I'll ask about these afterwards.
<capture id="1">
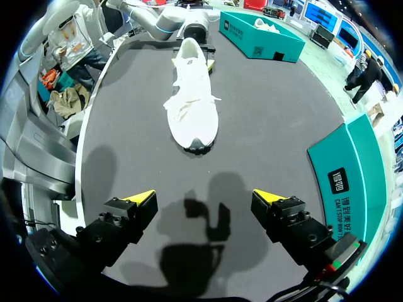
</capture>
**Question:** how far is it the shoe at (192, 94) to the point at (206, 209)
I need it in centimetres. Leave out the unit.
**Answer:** 22.0

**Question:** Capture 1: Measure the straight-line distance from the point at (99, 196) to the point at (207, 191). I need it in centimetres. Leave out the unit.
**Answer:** 26.2

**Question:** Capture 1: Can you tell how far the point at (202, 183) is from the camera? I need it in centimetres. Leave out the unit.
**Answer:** 25.0

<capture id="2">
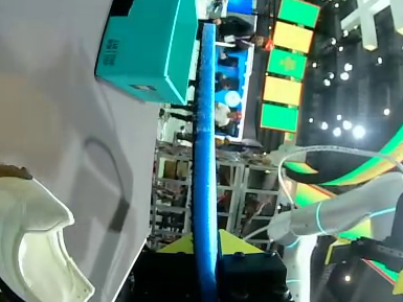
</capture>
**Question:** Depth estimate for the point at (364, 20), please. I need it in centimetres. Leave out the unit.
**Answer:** 343.9

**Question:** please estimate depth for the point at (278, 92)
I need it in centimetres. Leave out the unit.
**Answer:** 650.1

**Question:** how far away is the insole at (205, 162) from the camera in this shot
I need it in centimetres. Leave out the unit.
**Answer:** 6.7

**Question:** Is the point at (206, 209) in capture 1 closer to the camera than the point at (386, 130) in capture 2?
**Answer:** Yep.

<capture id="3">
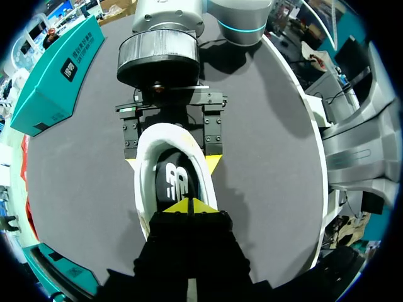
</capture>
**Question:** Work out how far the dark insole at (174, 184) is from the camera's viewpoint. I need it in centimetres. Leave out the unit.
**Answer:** 15.5

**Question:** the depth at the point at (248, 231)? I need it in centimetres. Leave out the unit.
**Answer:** 19.3

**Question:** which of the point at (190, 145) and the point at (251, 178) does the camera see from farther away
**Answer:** point at (251, 178)

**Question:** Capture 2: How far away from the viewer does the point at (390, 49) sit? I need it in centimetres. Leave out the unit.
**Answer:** 314.9

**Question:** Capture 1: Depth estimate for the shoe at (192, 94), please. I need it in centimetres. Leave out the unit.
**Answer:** 24.2

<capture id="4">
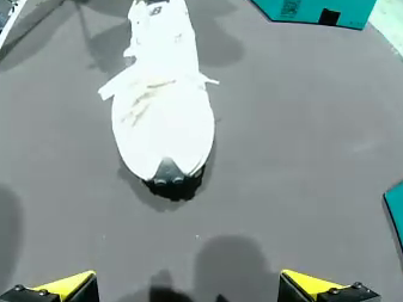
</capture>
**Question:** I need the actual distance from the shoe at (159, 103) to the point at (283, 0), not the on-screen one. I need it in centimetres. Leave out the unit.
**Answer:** 39.9

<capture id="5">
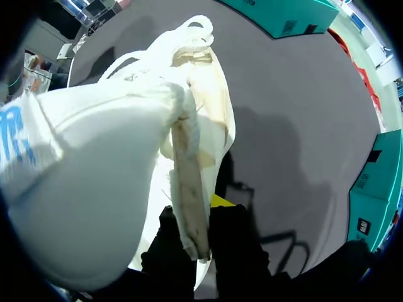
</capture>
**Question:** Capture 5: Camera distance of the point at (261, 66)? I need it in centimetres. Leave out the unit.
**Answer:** 19.8

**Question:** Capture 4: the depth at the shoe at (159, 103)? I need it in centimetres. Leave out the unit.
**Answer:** 22.1

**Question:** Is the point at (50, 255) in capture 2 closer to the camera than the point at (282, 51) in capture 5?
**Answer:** Yep.

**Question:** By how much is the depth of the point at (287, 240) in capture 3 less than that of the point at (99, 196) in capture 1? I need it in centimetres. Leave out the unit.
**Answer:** 4.0

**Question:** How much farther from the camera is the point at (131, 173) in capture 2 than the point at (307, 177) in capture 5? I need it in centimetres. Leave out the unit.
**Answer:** 51.8

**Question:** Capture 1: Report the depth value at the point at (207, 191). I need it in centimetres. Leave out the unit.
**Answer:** 24.4

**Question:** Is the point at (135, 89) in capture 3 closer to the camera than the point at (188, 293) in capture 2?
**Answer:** Nope.

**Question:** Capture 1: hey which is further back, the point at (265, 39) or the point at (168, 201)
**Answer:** point at (265, 39)

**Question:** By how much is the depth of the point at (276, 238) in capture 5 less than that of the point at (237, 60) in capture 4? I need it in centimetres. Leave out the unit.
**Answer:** 22.1

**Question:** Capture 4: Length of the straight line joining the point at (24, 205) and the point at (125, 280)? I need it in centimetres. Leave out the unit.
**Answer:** 16.3

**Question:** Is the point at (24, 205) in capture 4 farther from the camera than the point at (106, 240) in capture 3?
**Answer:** Yep.

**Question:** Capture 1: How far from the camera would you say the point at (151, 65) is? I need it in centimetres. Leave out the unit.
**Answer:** 41.3

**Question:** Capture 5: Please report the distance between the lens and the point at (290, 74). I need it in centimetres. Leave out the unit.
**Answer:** 19.0

